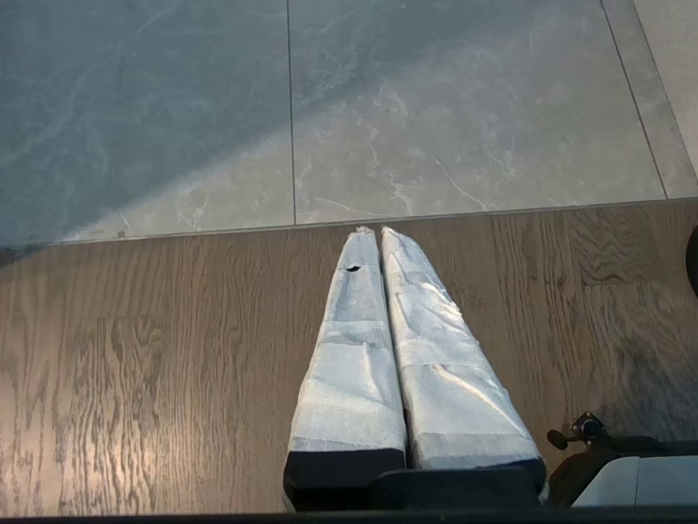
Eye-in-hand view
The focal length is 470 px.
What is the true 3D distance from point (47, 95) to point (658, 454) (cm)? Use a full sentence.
The estimated distance from point (658, 454) to point (47, 95) is 105.6 cm.
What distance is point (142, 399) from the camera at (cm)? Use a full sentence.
The camera is separated from point (142, 399) by 67.3 cm.
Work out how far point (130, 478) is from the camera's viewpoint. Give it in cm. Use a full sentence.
Point (130, 478) sits 63.7 cm from the camera.
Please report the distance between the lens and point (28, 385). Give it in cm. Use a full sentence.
The distance from the camera to point (28, 385) is 67.7 cm.
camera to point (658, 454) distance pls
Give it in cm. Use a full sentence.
Looking through the camera, point (658, 454) is about 41.9 cm away.
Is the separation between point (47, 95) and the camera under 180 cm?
yes
